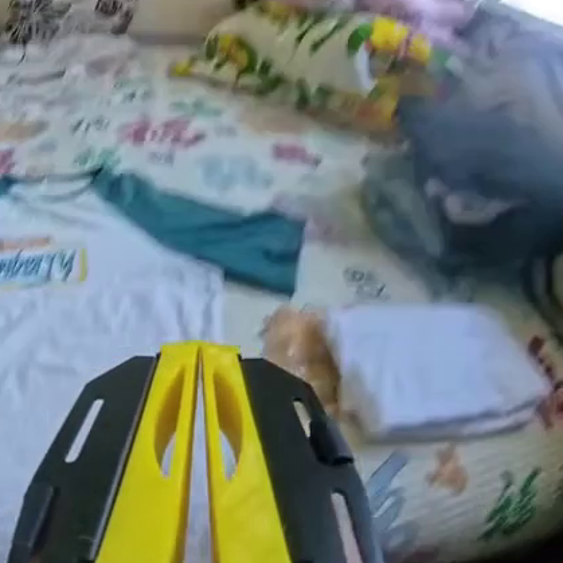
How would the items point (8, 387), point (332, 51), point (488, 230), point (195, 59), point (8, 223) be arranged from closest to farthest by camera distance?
point (8, 387) → point (8, 223) → point (488, 230) → point (332, 51) → point (195, 59)

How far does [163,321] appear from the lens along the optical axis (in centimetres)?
46.7

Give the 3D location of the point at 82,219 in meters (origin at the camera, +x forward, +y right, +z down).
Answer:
(0.588, -0.333, -0.117)

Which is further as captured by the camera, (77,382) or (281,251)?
(281,251)

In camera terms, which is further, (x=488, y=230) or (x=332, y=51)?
(x=332, y=51)

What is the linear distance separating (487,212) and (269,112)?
0.803 m

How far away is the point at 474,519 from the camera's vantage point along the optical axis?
0.414 metres

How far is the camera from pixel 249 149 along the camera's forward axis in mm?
930

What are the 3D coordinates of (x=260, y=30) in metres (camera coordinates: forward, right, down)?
(1.291, -0.037, -0.950)

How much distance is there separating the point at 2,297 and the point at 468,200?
2.512 ft

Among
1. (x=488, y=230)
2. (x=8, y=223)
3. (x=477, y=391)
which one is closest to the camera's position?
(x=477, y=391)

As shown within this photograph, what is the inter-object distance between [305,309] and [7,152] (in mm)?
807

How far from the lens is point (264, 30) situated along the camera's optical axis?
50.38 inches

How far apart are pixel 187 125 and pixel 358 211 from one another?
0.524 metres

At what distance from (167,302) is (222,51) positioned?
1327 millimetres

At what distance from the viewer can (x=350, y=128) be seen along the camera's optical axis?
121.2 cm

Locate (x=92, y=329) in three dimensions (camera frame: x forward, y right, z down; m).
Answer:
(0.432, -0.238, 0.055)

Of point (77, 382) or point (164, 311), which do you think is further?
point (164, 311)

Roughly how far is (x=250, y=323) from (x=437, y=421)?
10.48 inches

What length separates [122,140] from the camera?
33.54 inches

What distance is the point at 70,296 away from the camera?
463 millimetres

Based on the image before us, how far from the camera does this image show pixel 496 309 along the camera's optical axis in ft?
2.299

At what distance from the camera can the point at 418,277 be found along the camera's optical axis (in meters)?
0.694
